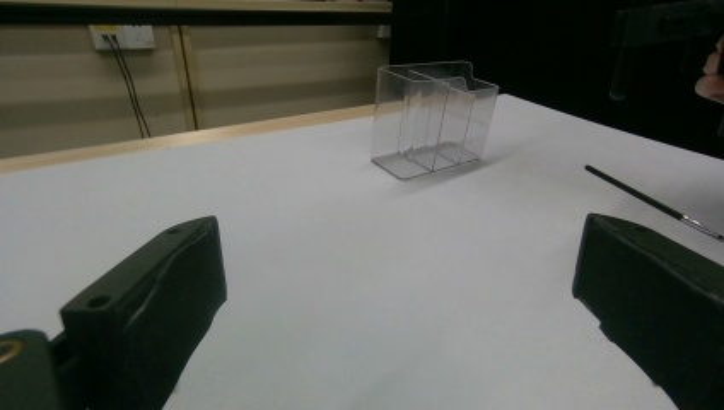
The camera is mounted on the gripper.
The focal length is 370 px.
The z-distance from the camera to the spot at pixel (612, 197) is 381 millimeters.
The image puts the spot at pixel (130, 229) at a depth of 279 millimeters.
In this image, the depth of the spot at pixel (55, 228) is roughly 274 millimeters.
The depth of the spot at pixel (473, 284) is 256 millimeters.
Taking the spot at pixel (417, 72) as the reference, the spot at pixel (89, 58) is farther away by 758 millimeters.
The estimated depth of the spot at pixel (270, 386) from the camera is 182 millimeters.
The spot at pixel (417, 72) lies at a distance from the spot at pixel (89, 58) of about 1231 millimeters.
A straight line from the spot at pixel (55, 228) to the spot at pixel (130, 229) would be 53 millimeters long.
